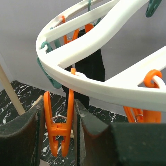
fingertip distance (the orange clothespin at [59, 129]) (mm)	29
